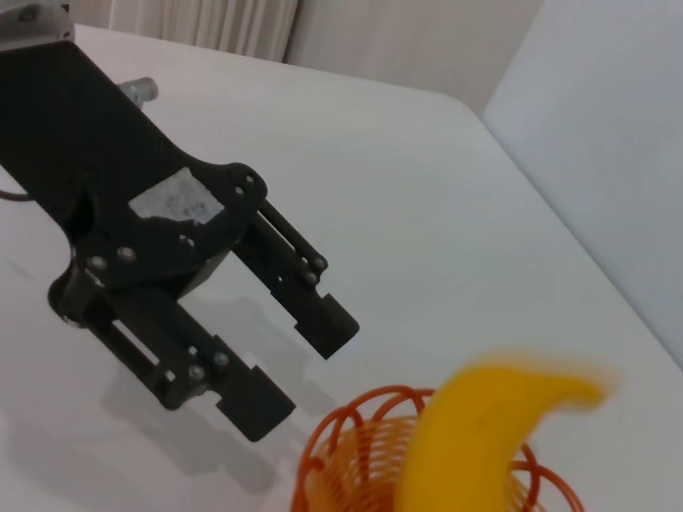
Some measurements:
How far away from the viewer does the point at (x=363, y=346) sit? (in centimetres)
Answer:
In this image, the depth of the point at (x=363, y=346) is roughly 33 centimetres.
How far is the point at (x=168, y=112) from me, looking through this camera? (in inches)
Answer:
The point at (x=168, y=112) sits 18 inches from the camera.
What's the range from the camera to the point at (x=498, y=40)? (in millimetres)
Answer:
The distance between the lens and the point at (x=498, y=40) is 822 millimetres.
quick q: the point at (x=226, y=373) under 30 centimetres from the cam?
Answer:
yes
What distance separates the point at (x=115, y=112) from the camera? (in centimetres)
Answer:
Along the camera's viewing axis, the point at (x=115, y=112) is 19 centimetres out.
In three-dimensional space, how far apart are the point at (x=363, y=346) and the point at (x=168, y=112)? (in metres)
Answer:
Straight-line distance, the point at (x=363, y=346) to the point at (x=168, y=112): 0.22 metres.
